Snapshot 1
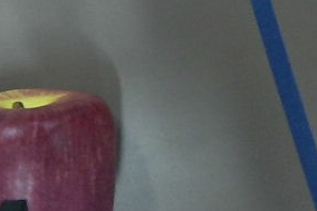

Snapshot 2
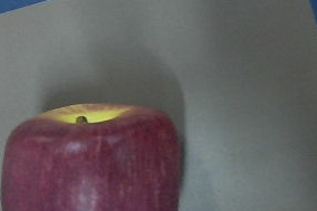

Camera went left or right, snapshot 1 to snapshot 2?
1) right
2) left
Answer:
2
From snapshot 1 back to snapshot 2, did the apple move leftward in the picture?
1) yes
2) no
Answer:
2
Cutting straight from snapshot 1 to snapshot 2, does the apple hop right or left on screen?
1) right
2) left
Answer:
1
